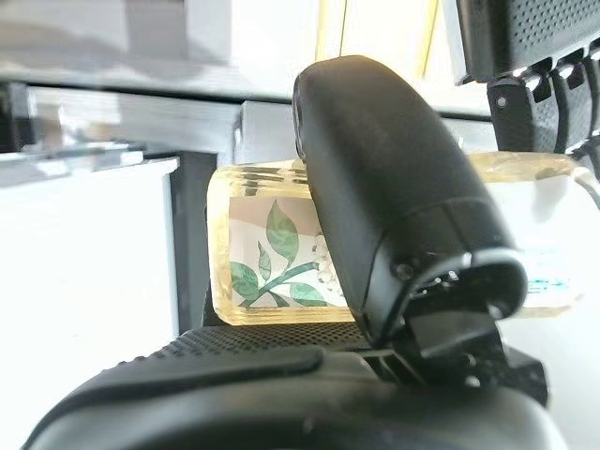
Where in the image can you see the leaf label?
[263,257]

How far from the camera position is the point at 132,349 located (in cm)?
49.9
